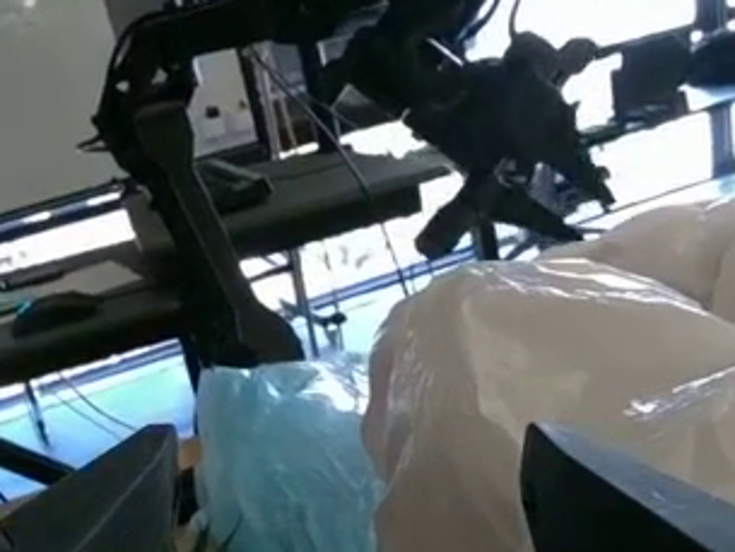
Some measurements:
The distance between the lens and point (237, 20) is 60 centimetres.
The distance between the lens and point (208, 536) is 53 centimetres.
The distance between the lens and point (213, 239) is 73 centimetres.
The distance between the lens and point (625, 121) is 261 centimetres.
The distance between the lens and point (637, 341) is 21 centimetres.
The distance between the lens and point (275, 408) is 56 centimetres.
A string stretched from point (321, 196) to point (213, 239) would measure 38 centimetres.
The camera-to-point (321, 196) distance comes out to 110 centimetres.
